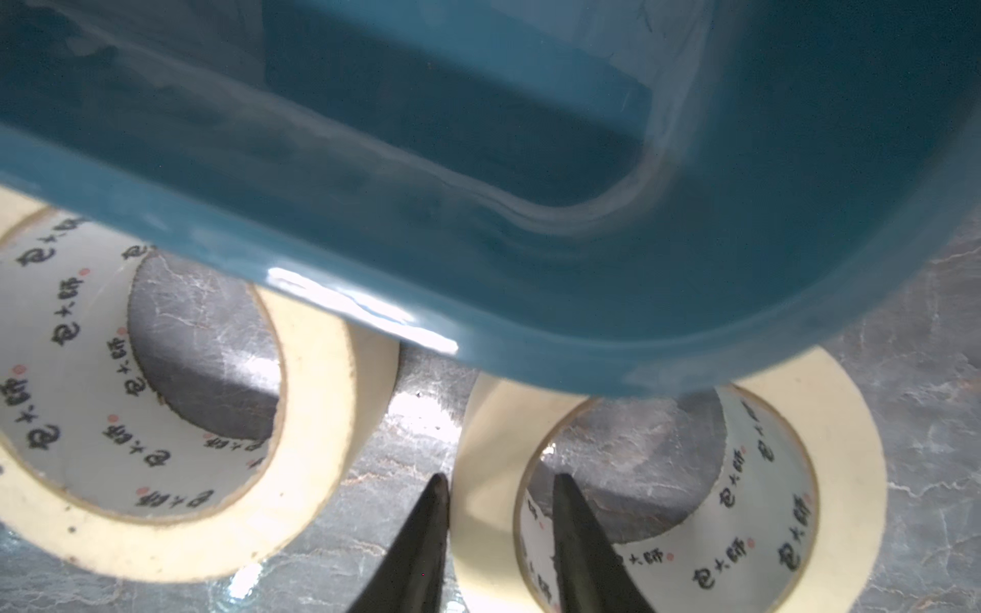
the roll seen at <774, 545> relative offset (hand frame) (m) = 0.08 right, 0.02 down, 0.00 back
